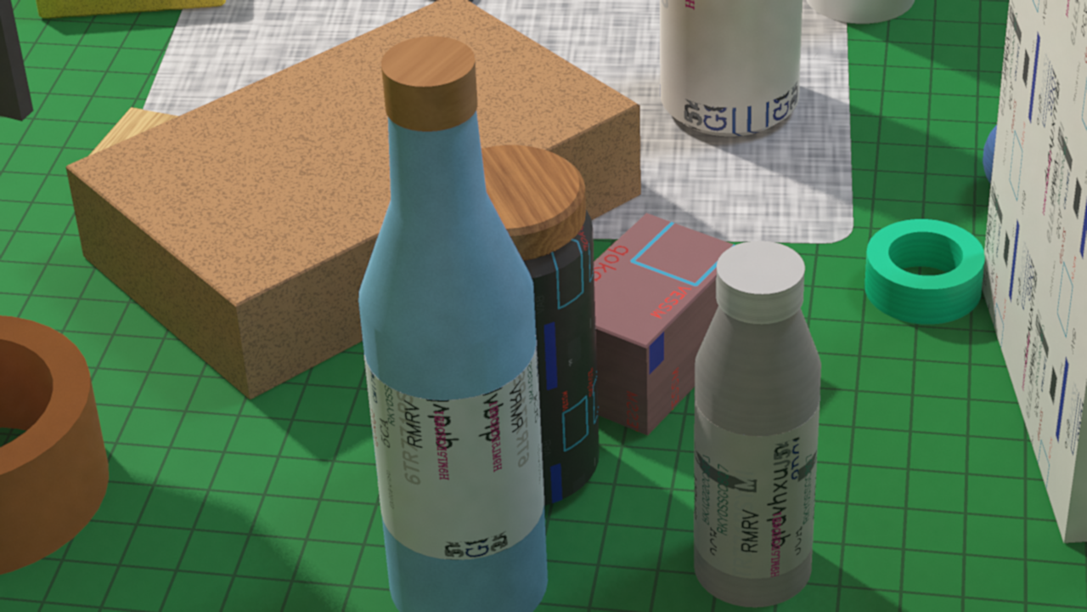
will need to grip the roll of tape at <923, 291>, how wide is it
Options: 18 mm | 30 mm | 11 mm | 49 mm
49 mm
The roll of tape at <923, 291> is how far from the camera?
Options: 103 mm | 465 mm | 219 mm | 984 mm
984 mm
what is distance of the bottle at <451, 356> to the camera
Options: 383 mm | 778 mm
778 mm
